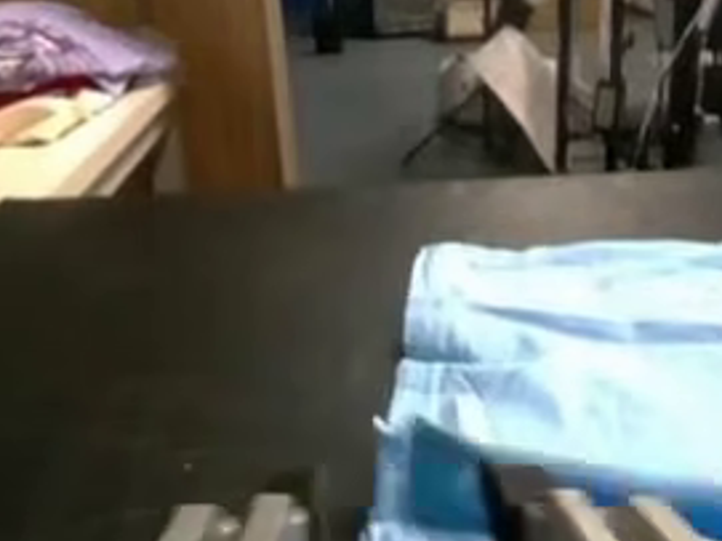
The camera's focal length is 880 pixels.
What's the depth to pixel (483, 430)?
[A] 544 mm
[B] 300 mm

B

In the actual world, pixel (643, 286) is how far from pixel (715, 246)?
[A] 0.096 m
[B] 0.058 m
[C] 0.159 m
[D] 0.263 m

B

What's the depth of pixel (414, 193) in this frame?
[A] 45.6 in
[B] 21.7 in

B

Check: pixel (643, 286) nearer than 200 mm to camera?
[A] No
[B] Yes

A

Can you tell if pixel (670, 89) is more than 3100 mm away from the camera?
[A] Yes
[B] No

B

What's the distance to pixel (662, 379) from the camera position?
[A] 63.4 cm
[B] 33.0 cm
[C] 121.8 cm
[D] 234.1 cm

B

